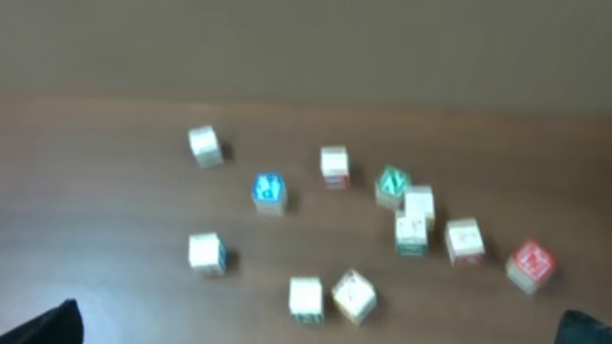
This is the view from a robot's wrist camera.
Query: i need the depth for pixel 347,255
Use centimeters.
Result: about 52.4 centimeters
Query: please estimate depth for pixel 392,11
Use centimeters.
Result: about 51.1 centimeters
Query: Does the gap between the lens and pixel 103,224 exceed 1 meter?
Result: no
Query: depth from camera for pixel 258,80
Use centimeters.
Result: about 64.1 centimeters
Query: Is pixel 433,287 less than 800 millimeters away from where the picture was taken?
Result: yes
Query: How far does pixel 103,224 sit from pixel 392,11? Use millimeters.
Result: about 414 millimeters
